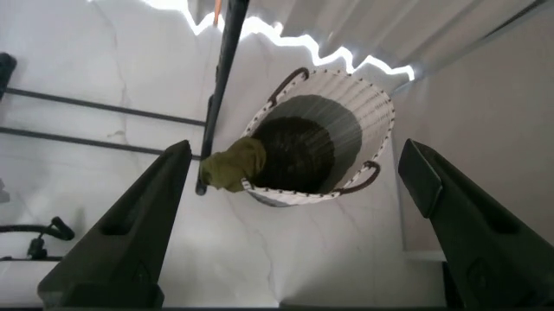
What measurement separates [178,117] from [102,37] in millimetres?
450

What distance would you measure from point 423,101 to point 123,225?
1.40 metres

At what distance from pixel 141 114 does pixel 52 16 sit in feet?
1.71

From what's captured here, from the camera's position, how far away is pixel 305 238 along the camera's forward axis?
112.4 centimetres

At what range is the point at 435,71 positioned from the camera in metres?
1.25

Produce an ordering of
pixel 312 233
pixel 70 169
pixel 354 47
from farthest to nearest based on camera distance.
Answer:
pixel 354 47, pixel 312 233, pixel 70 169

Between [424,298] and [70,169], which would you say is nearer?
[70,169]

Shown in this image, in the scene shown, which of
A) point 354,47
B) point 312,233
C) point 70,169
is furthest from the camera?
point 354,47

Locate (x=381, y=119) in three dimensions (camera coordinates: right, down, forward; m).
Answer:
(0.341, -0.117, 0.889)

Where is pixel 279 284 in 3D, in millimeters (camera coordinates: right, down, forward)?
(17, 485, 1046)

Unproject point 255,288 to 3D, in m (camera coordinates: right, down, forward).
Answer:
(-0.069, 0.488, 1.017)

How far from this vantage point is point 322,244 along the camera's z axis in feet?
3.74

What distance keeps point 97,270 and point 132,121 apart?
42.22 inches

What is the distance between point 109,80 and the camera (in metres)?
1.06

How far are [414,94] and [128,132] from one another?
1.26 m

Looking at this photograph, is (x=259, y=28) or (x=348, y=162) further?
(x=259, y=28)

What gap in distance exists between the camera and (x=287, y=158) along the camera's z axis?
3.860ft

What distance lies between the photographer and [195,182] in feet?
3.47

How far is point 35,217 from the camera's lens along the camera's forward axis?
2.892ft

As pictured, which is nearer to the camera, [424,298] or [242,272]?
[242,272]

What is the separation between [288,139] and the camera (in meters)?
1.18

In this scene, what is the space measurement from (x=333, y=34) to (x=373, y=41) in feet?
0.62

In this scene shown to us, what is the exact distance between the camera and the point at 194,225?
3.338 feet
